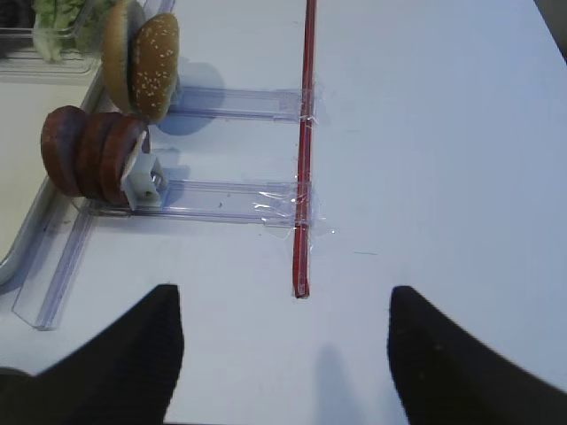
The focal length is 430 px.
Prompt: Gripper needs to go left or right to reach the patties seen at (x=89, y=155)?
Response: Left

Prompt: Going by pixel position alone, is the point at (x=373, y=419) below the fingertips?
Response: Yes

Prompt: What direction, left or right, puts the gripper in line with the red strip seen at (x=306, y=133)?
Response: Right

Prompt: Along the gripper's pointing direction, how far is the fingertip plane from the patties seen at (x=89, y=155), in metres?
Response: 0.186 m

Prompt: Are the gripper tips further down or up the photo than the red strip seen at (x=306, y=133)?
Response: Down

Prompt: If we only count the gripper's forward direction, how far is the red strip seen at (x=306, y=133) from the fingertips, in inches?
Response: 11.3 in

